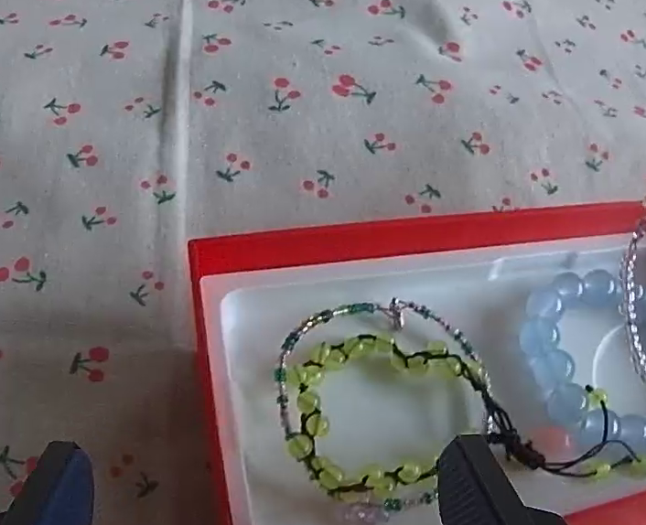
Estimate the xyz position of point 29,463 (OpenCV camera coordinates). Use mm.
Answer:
(-85, 59, 176)

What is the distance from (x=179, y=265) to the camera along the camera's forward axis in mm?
228

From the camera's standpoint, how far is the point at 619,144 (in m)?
0.29

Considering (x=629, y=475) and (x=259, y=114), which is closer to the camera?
(x=629, y=475)

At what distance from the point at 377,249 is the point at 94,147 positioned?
0.412 feet

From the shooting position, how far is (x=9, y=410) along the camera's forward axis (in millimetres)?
185

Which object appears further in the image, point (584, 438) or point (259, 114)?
point (259, 114)

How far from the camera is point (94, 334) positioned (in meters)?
0.21

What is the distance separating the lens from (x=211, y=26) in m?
0.30

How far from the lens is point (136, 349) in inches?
8.19

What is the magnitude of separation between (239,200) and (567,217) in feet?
0.39

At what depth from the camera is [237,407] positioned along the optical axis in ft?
0.54

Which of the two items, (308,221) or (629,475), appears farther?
(308,221)

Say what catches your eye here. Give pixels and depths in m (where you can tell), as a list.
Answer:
- blue bead bracelet [563,391]
- red box [212,346]: 0.172 m
- thin beaded strand [285,381]
- yellow-green beaded bracelet [361,362]

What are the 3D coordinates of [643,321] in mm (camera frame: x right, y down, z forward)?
(103, 19, 198)

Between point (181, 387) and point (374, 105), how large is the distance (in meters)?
0.14

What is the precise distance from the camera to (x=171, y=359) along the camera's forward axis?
20.9cm

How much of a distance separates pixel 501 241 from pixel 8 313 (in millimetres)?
160
